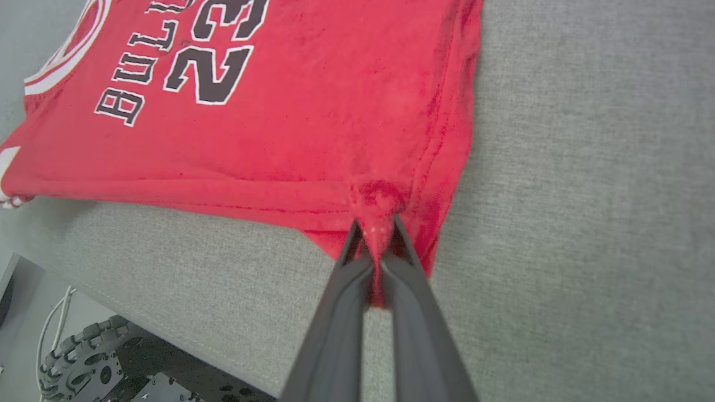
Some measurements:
Query: Does the point at x=190, y=196 sit beyond the 360 millimeters mark from the camera?
(A) Yes
(B) No
Result: (B) No
Query: Find the depth of the point at x=651, y=203.
(A) 80 millimeters
(B) 54 millimeters
(C) 119 millimeters
Result: (C) 119 millimeters
Query: How far off is the point at x=496, y=114 from whoever took this picture?
(A) 92 millimeters
(B) 148 millimeters
(C) 57 millimeters
(D) 240 millimeters
Result: (B) 148 millimeters
Query: how far between the point at x=496, y=114 and the point at x=190, y=196
(A) 341 millimeters
(B) 177 millimeters
(C) 657 millimeters
Result: (B) 177 millimeters
Query: From where this photo was taken, how far away is the point at x=191, y=14?
(A) 136 millimeters
(B) 249 millimeters
Result: (B) 249 millimeters
